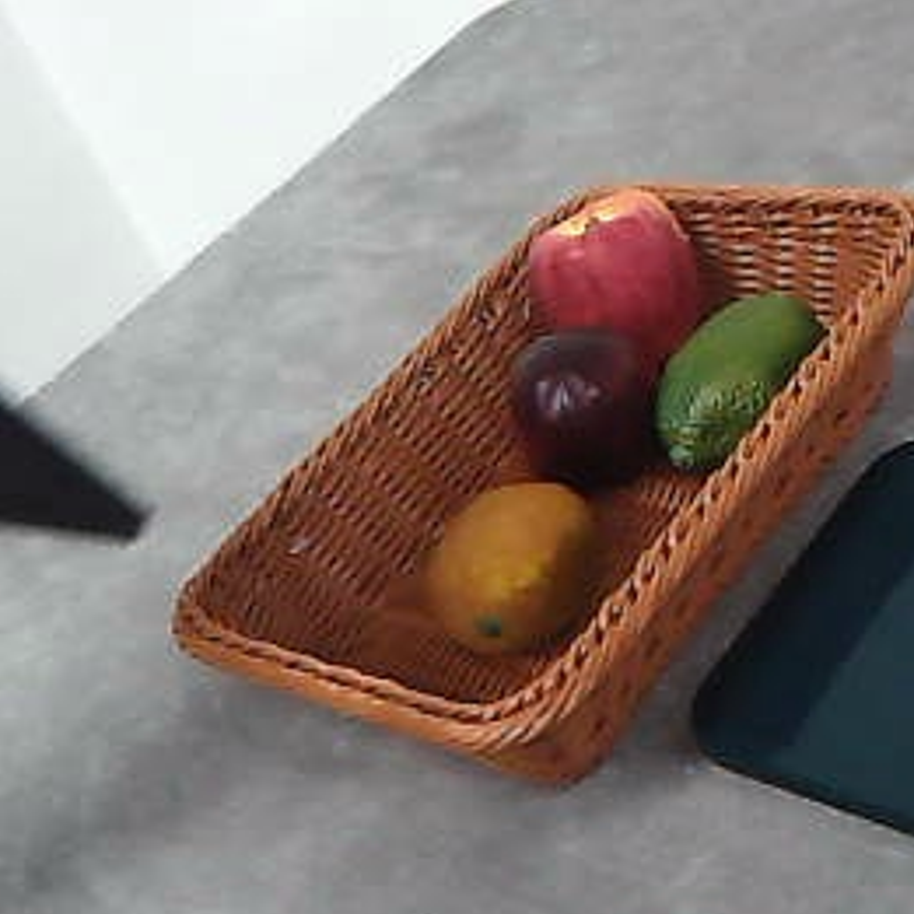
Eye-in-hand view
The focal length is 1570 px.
So how long's the green fruit? Tell me briefly.

Based on the photo, the length of the green fruit is estimated at 74 mm.

For this image, determine the depth of the red apple near (614, 267). Tell me briefly.

Seen from the camera, the red apple near (614, 267) lies at a depth of 630 mm.

Tell me how far into the scene the brown wicker basket sits, measured from the camera. Tell me briefly.

From where the picture was taken, the brown wicker basket is about 614 mm away.

